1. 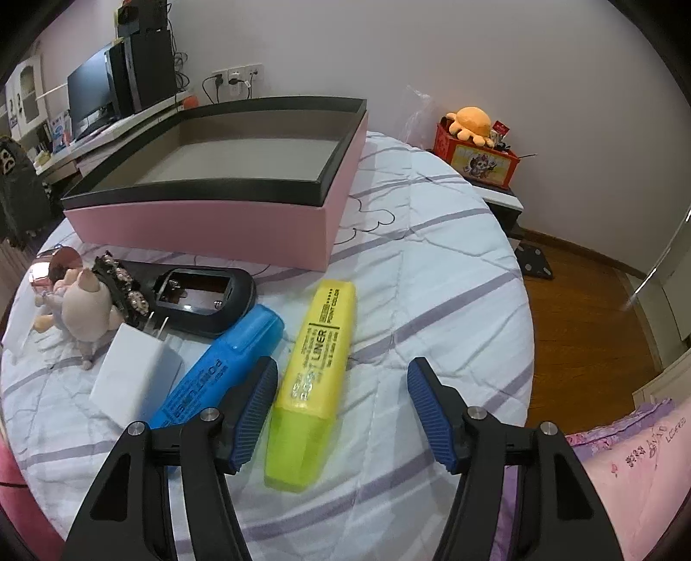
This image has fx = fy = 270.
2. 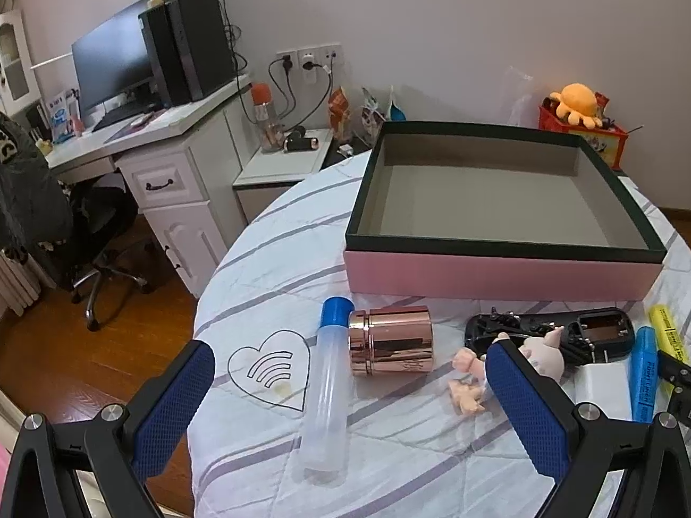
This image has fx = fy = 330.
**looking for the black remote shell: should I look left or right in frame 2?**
Right

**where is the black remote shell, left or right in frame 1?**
Left

